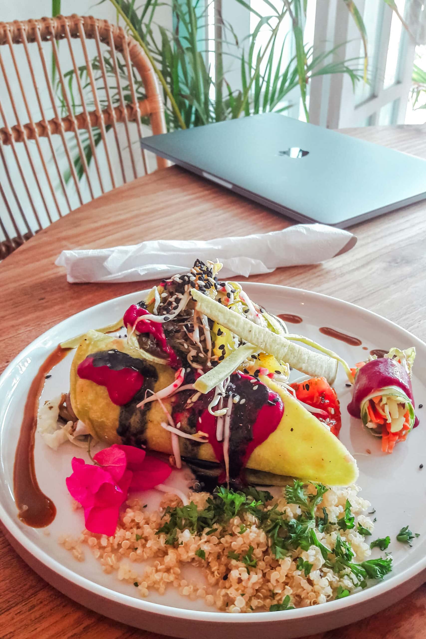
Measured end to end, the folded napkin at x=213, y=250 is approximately 23.1 cm.
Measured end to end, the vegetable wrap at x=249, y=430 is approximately 16.4 cm.
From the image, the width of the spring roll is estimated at 3.3 cm.
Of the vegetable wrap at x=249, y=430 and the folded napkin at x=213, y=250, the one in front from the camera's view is the vegetable wrap.
